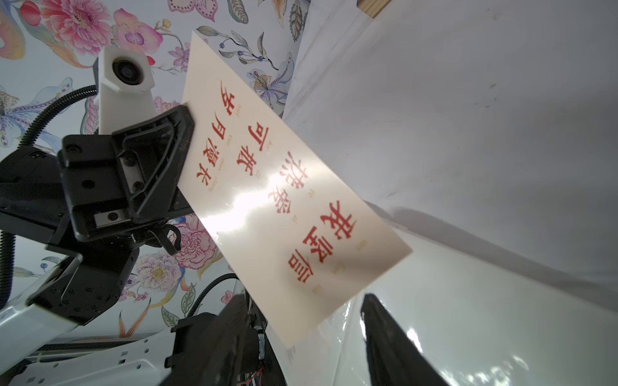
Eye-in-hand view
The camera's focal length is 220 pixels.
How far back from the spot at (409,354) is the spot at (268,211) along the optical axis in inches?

About 1.6 inches.

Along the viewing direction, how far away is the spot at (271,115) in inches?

About 3.6 inches.

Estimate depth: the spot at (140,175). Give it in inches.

About 6.0 inches.

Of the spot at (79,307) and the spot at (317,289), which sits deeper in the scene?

The spot at (79,307).

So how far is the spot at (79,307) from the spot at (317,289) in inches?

About 10.3 inches.

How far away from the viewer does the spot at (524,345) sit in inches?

About 4.3 inches.

